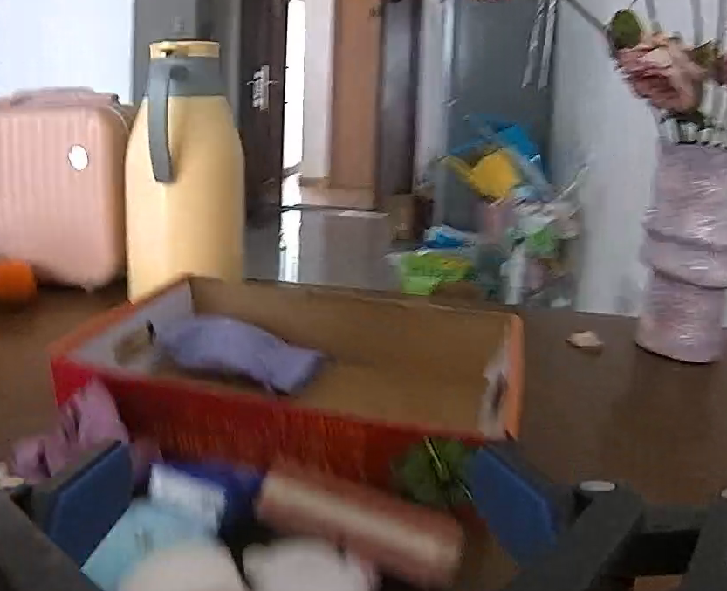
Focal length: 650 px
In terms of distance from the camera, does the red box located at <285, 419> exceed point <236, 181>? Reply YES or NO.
NO

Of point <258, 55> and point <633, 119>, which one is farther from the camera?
That would be point <258, 55>.

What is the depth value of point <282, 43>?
About 4.56 m.

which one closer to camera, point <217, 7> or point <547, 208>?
Point <547, 208>, I think.

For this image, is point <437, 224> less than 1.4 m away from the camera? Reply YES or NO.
NO

